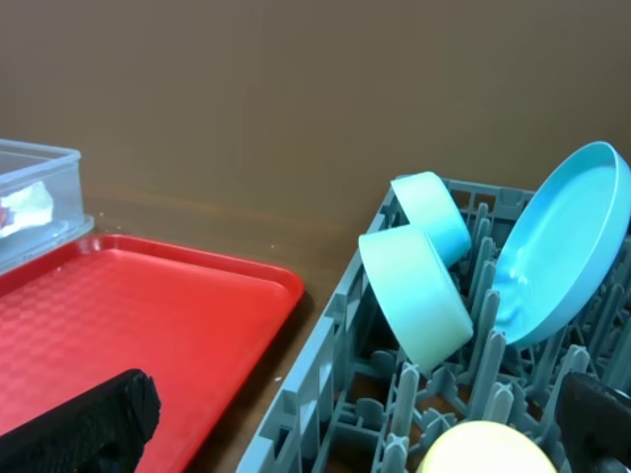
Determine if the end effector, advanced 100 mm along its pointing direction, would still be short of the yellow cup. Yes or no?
no

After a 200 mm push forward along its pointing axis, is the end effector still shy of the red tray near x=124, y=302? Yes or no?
yes

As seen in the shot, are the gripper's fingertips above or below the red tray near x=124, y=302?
below

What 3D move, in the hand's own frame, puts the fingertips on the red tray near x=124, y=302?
left by 236 mm / down by 169 mm / forward by 290 mm

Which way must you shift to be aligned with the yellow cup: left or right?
right

